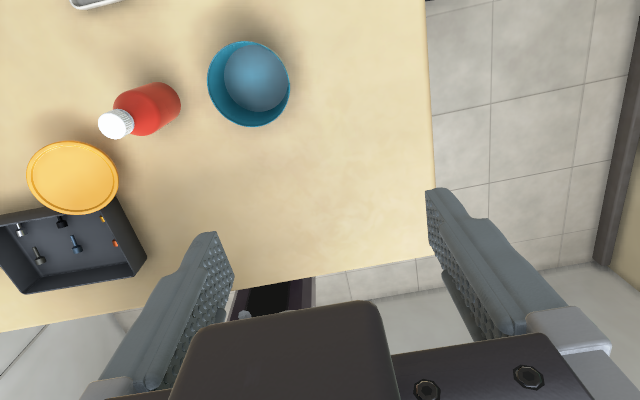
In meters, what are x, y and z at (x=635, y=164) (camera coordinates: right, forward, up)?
(1.281, 1.367, 0.144)

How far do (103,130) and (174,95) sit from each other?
0.123 metres

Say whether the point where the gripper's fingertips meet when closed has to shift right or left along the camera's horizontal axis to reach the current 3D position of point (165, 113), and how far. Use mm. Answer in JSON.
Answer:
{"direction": "left", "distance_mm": 193}

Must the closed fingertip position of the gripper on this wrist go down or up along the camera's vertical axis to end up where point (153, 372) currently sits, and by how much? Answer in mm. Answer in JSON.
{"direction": "down", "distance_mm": 30}

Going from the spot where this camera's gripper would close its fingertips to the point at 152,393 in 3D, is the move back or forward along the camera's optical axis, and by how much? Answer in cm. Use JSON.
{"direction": "back", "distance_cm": 8.5}

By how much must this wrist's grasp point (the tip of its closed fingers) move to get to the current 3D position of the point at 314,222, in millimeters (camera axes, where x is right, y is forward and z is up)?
(-11, 402, -21)

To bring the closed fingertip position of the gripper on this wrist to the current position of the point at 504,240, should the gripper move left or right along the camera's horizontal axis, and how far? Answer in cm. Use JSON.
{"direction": "right", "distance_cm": 5.7}

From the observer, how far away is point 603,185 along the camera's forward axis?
148.9 cm

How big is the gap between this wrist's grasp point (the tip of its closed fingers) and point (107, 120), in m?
0.307

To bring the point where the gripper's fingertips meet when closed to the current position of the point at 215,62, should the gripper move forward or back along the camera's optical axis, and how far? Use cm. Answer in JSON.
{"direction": "forward", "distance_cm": 24.1}

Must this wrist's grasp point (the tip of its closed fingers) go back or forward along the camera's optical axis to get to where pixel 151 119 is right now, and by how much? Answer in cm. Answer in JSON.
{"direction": "forward", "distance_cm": 23.5}

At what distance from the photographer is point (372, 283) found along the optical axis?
1.718m

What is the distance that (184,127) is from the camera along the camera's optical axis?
48.3cm

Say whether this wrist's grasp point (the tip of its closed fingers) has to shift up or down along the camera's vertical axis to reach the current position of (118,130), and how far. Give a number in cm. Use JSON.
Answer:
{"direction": "up", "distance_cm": 8.9}

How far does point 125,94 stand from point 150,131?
0.153 ft

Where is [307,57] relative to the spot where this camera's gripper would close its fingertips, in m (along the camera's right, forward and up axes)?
(-0.018, 0.287, 0.205)

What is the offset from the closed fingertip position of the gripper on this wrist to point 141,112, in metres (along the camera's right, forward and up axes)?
(-0.203, 0.223, 0.116)

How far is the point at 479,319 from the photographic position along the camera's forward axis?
0.106m

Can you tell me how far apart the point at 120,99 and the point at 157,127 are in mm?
47

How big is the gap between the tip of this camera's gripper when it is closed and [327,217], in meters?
0.398
